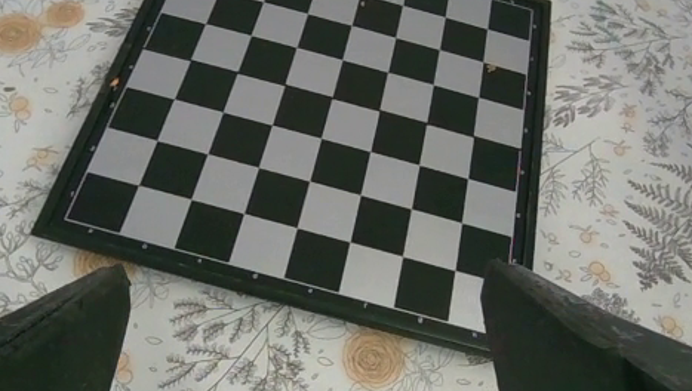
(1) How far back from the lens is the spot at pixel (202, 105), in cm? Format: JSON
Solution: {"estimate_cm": 44.4}
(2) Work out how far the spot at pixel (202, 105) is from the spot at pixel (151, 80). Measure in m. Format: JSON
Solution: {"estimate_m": 0.041}
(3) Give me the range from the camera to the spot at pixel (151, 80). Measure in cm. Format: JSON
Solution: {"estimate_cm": 44.6}
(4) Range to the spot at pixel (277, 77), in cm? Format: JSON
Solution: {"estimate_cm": 46.5}
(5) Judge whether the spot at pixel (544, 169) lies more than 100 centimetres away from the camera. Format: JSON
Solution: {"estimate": false}
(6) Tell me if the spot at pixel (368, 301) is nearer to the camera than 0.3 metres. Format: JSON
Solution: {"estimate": false}
